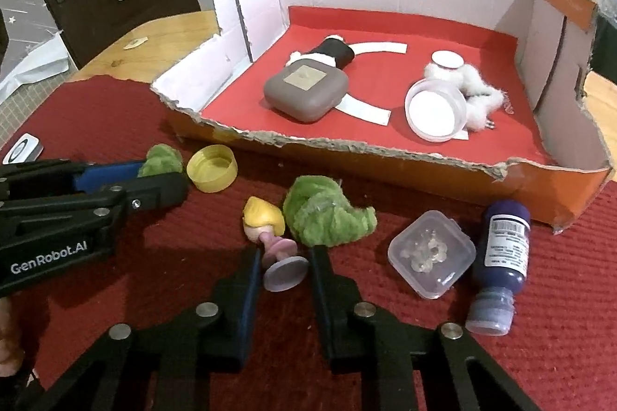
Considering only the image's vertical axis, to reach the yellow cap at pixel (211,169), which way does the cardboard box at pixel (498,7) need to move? Down
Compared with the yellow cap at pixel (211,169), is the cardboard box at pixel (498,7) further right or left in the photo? Right
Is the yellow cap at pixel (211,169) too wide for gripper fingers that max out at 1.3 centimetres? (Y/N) Y
